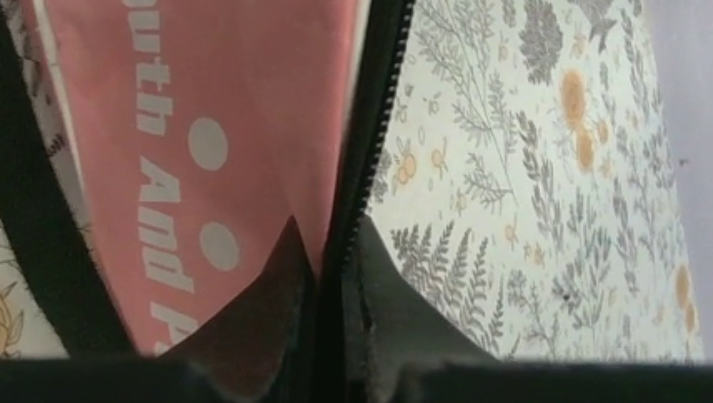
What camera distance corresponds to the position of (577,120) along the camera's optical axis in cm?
51.1

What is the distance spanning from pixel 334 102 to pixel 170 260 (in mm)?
85

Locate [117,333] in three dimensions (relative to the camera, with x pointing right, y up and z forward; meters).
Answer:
(-0.073, -0.040, 0.220)

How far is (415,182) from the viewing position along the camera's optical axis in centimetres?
36.2

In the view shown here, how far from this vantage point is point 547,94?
0.47 metres

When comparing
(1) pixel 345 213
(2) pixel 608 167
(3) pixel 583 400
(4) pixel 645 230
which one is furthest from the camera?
(4) pixel 645 230

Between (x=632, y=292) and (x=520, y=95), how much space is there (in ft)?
0.77

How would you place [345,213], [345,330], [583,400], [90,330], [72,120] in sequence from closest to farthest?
[583,400] < [345,330] < [345,213] < [72,120] < [90,330]

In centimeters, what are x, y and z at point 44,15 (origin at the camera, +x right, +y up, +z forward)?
(-8.2, 4.9, 18.3)

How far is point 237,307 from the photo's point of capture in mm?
96

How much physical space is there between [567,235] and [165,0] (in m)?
0.40

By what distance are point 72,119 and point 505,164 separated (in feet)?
0.96

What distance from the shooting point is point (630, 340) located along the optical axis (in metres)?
0.59

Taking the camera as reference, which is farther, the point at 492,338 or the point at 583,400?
the point at 492,338

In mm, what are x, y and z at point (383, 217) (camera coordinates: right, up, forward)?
(13, -7, 342)

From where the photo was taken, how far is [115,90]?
17.5 cm

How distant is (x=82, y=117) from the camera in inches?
7.27

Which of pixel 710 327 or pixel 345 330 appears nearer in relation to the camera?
pixel 345 330

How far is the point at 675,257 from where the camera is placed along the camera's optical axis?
679mm

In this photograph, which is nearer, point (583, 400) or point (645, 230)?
point (583, 400)

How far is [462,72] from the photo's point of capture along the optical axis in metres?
0.39

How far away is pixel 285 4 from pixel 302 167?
0.03 m

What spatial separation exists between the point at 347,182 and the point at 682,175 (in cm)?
66.3
